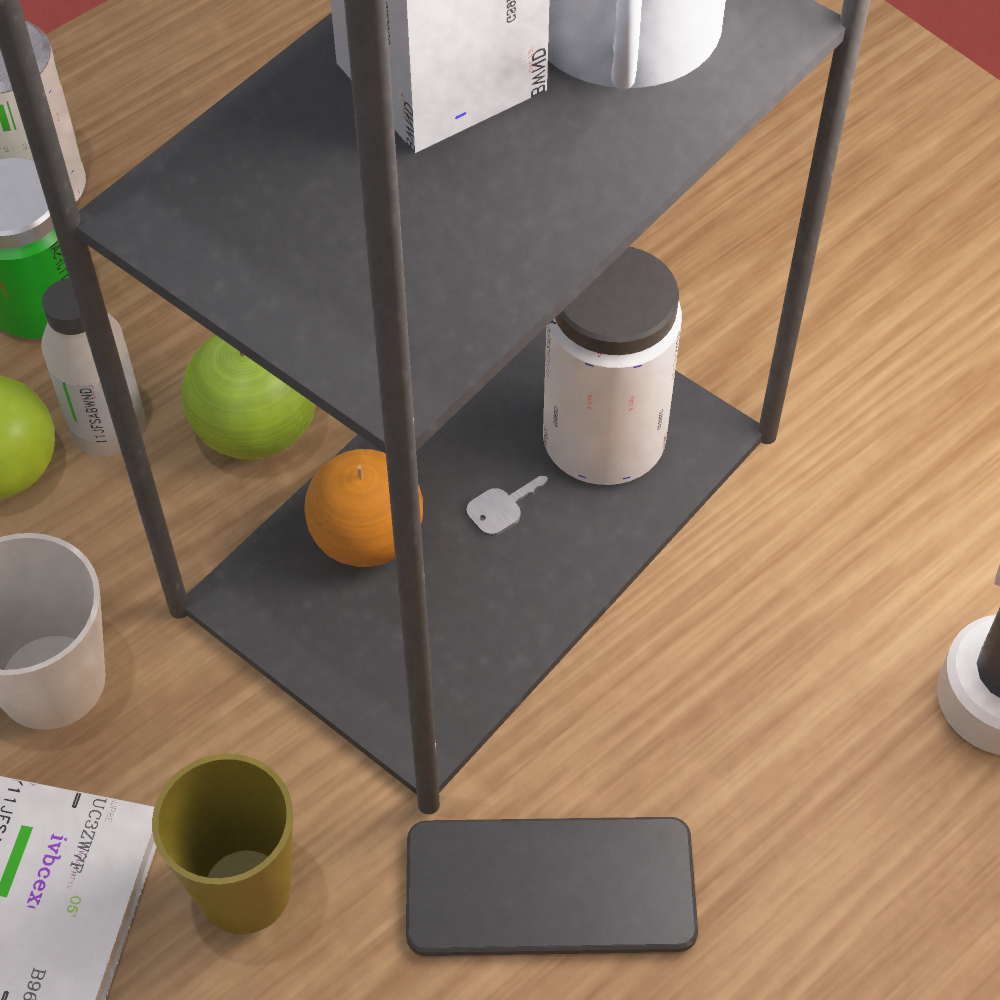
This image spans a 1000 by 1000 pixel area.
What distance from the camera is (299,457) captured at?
1101 millimetres

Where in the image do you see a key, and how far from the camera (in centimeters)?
(500, 508), 106.8 centimeters

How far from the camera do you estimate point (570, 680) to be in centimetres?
101.9

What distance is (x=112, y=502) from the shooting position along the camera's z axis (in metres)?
1.084

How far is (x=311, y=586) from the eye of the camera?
104.3 centimetres

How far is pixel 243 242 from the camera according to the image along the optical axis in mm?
766

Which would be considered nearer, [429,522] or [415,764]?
[415,764]

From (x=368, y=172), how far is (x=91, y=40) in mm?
798

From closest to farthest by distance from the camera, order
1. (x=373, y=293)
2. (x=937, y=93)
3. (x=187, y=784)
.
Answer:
(x=373, y=293)
(x=187, y=784)
(x=937, y=93)

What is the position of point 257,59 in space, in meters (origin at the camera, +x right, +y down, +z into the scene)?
(-0.169, -0.306, 1.286)

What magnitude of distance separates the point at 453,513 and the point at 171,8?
480 millimetres

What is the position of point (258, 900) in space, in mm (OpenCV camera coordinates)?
(-117, 194, 896)

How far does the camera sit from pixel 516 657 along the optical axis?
1.018 metres

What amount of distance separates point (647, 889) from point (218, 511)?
336 mm

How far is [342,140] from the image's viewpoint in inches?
31.40

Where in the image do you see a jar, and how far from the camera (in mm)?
(613, 372), 984 mm

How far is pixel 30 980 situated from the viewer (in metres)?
0.908

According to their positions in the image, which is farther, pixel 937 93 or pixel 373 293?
pixel 937 93

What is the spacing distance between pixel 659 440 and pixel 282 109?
0.345 m
